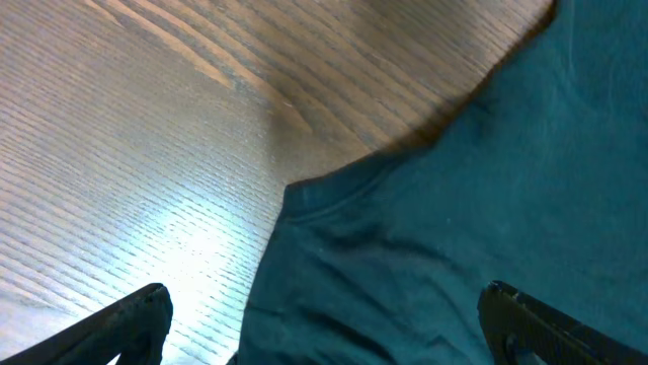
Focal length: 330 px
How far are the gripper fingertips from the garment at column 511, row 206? 216 mm
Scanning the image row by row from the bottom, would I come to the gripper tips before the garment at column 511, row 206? yes
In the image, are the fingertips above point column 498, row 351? yes
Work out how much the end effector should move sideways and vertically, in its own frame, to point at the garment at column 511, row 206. right: 145 mm; down: 56 mm
